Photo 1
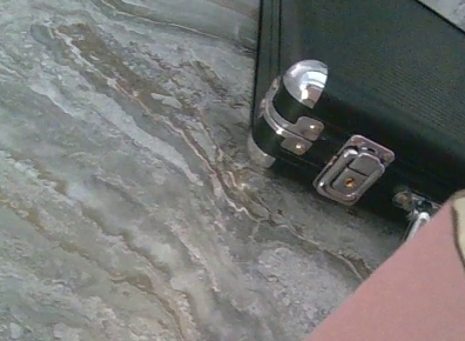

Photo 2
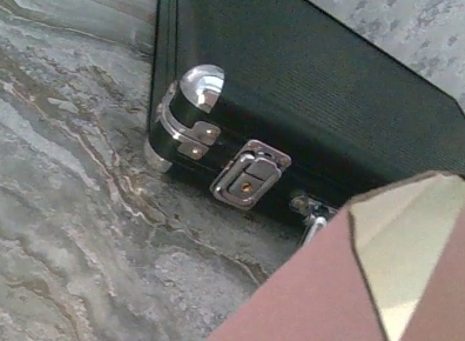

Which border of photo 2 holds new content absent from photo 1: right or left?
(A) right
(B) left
(A)
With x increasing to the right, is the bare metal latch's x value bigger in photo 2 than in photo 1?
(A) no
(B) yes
(A)
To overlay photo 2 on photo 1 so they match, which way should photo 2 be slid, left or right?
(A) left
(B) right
(B)
